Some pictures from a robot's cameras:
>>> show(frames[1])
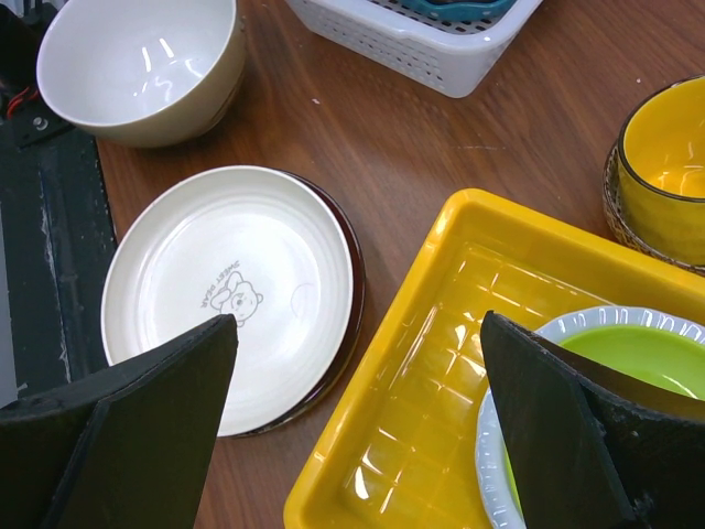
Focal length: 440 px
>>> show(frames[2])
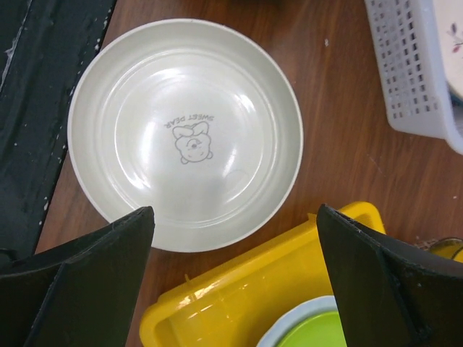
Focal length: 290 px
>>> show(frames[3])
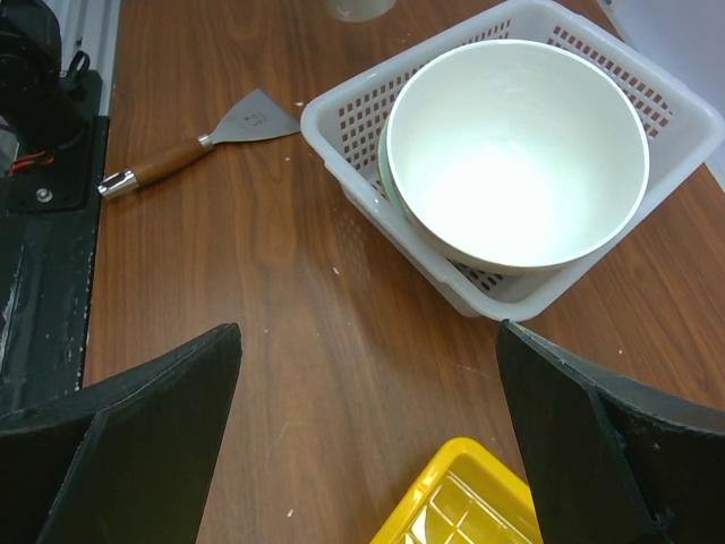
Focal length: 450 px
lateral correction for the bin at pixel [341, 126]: Left
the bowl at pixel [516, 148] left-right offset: Right: 12.2 cm
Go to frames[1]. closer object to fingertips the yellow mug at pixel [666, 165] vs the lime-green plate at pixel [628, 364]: The lime-green plate
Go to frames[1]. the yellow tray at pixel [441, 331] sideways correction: Right: 6.1 cm
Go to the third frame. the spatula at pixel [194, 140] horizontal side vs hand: Left
